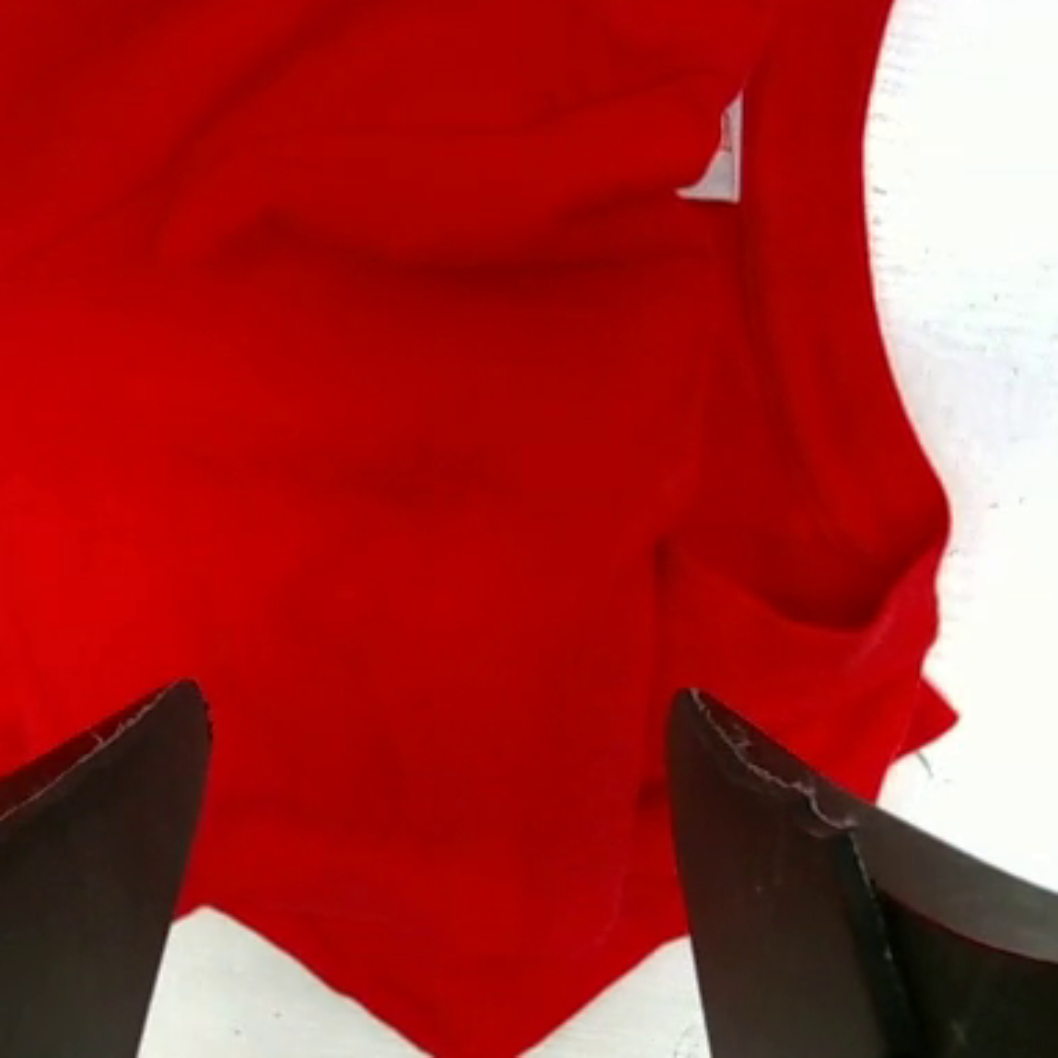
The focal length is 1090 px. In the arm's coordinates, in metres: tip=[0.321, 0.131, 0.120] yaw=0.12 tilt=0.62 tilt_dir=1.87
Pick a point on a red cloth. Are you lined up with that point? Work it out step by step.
Red cloth: pixel (120, 302)
Spot straight below the gripper: (509, 549)
Offset right in the image: about -0.088 m
Offset up in the image: about 0.054 m
Image right, in the arm's axes = (cos(yaw), sin(yaw)) = (cos(0.12), sin(0.12)) = (0.993, 0.120)
Image up, in the arm's axes = (-sin(yaw), cos(yaw)) = (-0.120, 0.993)
Move = offset right * image right + offset up * image up = -0.088 * (0.993, 0.120) + 0.054 * (-0.120, 0.993) = (-0.094, 0.043) m
Goal = tip + move = (0.321, 0.131) + (-0.094, 0.043) = (0.227, 0.174) m
Distance to move = sqrt((-0.094)^2 + 0.043^2) = 0.103 m
Lined up (within 0.02 m)? 0.103 >= 0.02, so no
